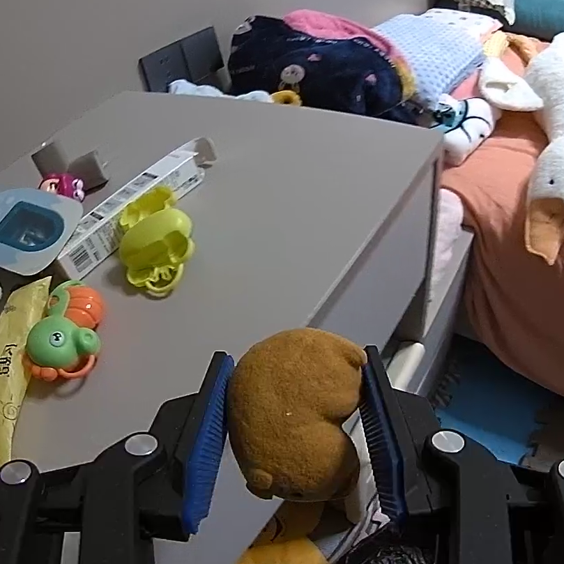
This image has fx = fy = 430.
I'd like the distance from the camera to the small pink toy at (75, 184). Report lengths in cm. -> 34.5 centimetres.
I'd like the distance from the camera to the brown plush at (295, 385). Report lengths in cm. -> 9.7 centimetres.
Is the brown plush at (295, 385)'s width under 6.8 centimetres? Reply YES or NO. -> YES
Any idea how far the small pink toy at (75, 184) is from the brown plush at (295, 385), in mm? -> About 330 millimetres apart.
